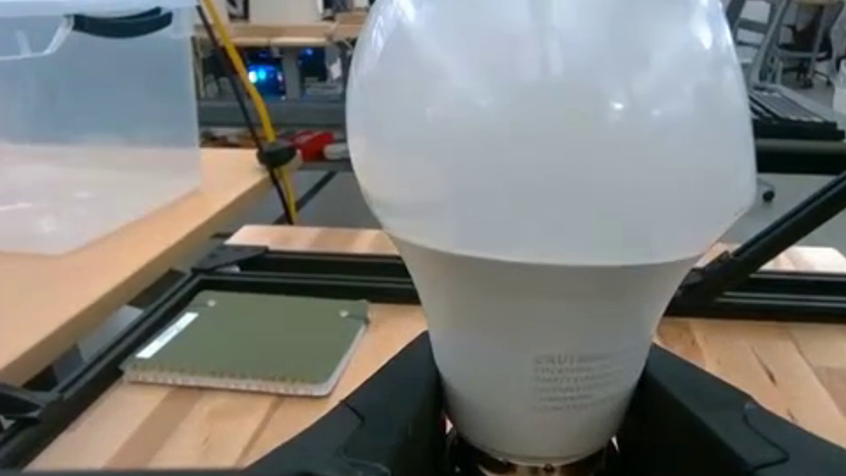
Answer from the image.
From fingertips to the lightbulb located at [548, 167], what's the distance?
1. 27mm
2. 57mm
2

